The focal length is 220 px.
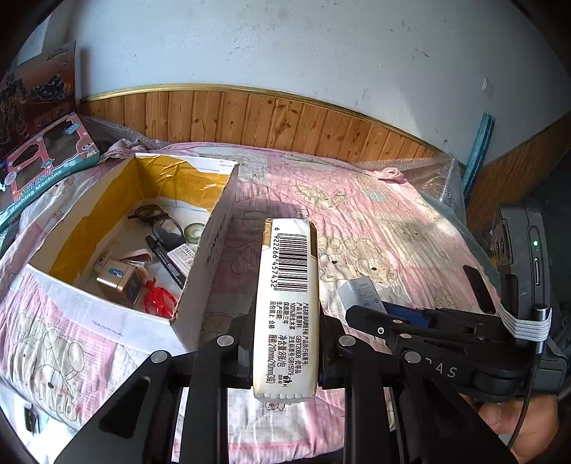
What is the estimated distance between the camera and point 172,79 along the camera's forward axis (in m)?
0.504

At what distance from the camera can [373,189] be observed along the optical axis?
0.727 meters

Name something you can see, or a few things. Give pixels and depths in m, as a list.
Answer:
- wood-panelled wall [285,117]: 0.671 m
- pink bear-print quilt [357,213]: 0.565 m
- open white cardboard box [210,228]: 0.239 m
- pen [166,259]: 0.313 m
- small gold box [119,280]: 0.224 m
- cream tissue pack [289,257]: 0.088 m

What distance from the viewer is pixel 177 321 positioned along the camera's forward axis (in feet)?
0.495

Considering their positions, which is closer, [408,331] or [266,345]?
[266,345]

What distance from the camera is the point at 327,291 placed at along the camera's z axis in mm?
346

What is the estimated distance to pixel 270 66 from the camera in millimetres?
539

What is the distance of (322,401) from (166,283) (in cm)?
27.4

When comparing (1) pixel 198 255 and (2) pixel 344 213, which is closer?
(1) pixel 198 255

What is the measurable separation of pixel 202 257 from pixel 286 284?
0.530ft

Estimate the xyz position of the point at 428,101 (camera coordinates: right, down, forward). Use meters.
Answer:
(0.599, -0.589, 0.634)

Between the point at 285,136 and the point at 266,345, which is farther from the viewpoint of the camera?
the point at 285,136

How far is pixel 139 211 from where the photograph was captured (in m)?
0.371

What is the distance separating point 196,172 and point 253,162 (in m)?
0.322

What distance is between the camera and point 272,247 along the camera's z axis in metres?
0.091

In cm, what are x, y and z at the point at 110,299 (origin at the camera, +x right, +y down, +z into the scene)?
(-25.1, 8.2, 23.3)

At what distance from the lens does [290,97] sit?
0.622m

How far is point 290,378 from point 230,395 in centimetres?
19.7
